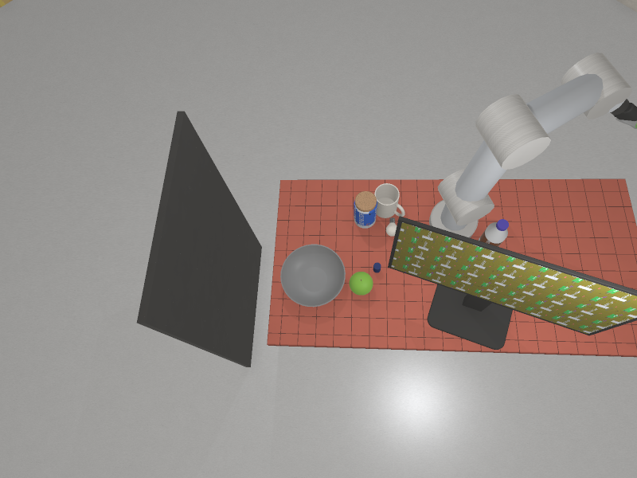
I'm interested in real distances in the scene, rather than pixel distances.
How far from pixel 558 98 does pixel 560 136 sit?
57.10 inches

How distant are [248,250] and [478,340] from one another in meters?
1.015

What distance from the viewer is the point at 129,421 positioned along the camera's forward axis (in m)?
1.891

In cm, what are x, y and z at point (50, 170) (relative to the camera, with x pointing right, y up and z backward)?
(-147.6, 38.0, -240.9)

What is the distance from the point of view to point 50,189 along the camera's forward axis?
2363mm

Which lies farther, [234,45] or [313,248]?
[234,45]

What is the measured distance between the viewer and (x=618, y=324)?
95.1 centimetres

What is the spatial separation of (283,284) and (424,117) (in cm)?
146.9

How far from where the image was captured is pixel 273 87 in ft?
8.192

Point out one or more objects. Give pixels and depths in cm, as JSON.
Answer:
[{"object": "bowl", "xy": [313, 275], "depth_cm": 134.5}, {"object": "bottle", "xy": [495, 233], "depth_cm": 120.1}, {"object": "jar", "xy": [365, 209], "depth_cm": 126.8}, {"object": "monitor", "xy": [502, 287], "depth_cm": 100.4}]

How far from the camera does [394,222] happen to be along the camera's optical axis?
1368mm

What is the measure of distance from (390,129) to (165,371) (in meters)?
1.635

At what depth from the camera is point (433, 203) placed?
4.610 feet

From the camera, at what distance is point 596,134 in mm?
2223

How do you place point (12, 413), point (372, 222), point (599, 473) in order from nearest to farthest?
point (372, 222), point (599, 473), point (12, 413)

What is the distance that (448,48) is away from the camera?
2.500 metres

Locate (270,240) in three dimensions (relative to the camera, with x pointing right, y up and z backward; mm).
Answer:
(-237, -6, -2151)

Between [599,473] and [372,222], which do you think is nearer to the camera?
[372,222]
